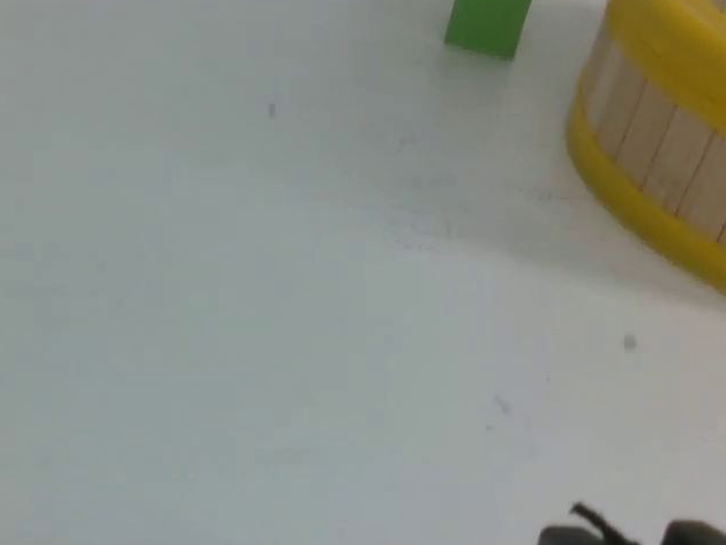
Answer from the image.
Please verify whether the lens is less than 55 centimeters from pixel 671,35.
Yes.
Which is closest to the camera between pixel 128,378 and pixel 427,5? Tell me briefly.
Looking at pixel 128,378 and pixel 427,5, the camera sits closer to pixel 128,378.
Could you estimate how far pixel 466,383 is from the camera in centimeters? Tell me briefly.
Pixel 466,383 lies at roughly 33 centimeters from the camera.
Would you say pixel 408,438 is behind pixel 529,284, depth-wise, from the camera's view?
No.
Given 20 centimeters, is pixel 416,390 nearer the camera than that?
No.
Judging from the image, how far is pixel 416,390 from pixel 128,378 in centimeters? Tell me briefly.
The 3D distance between pixel 416,390 and pixel 128,378 comes to 9 centimeters.
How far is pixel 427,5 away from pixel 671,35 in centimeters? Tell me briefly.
The distance of pixel 427,5 from pixel 671,35 is about 19 centimeters.
